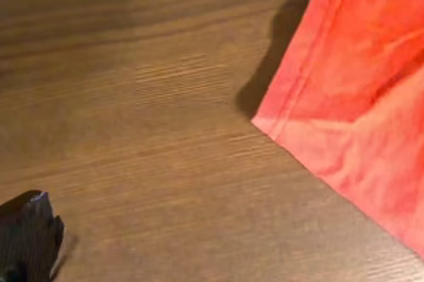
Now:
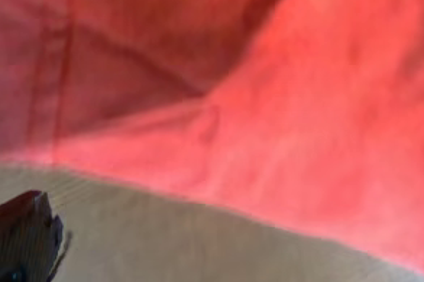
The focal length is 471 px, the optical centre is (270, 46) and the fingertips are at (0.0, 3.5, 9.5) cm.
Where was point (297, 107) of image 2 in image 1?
[390, 147]
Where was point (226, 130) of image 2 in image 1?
[355, 147]
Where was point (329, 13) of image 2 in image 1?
[412, 102]
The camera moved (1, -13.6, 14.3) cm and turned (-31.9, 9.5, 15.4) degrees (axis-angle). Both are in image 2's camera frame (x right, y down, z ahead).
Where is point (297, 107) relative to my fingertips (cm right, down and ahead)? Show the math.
Match in image 1: (390, 147)
Lens distortion: small
Corrected for the turn = (390, 147) rotated by (31.9, -9.5, -15.4) degrees = (299, -147)
Disparity in y = -147 - 107 = -254 px
Pixels from centre = -147 - 46 = -193 px
Depth = (focal length * move down - pixels from centre * move ahead) / disparity = (471 * (-13.6) - (-193) * 14.3) / (-254) = (-6405.6 - (-2759.9)) / (-254) = -3645.7 / (-254) = 14.4 cm
Right of the camera = (x - centre x) * depth / focal length = (297 - 270) * 14.4 / 471 = 0.8 cm
Down from the camera = (y - centre y) * depth / focal length = (107 - 46) * 14.4 / 471 = 1.9 cm
Offset = (right, down, depth) - fingertips = (0.8, 1.9, 14.4) - (0.0, 3.5, 9.5) = (0.8, -1.6, 4.9) cm
Is that point where the fingertips would close? no
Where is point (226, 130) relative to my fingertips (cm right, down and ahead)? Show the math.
Match in image 1: (355, 147)
Lens distortion: small
Corrected for the turn = (355, 147) rotated by (31.9, -9.5, -15.4) degrees = (265, -137)
Disparity in y = -137 - 130 = -267 px
Pixels from centre = -137 - 46 = -183 px
Depth = (focal length * move down - pixels from centre * move ahead) / disparity = (471 * (-13.6) - (-183) * 14.3) / (-267) = (-6405.6 - (-2616.9)) / (-267) = -3788.7 / (-267) = 14.2 cm
Right of the camera = (x - centre x) * depth / focal length = (226 - 270) * 14.2 / 471 = -1.3 cm
Down from the camera = (y - centre y) * depth / focal length = (130 - 46) * 14.2 / 471 = 2.5 cm
Offset = (right, down, depth) - fingertips = (-1.3, 2.5, 14.2) - (0.0, 3.5, 9.5) = (-1.3, -1.0, 4.7) cm
Is that point where the fingertips would close? no
